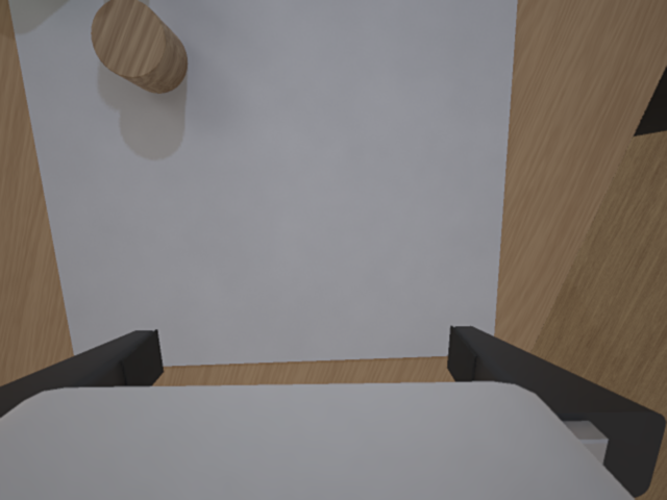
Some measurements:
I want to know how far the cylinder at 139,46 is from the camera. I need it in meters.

0.139 meters, roughly.

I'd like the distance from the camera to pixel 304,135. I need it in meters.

Approximately 0.170 meters.

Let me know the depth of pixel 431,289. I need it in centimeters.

18.7 centimeters, roughly.

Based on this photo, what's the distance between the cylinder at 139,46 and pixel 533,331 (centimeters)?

approx 25.3 centimeters

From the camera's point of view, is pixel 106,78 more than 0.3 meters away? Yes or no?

No

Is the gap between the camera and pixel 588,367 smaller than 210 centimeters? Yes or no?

Yes

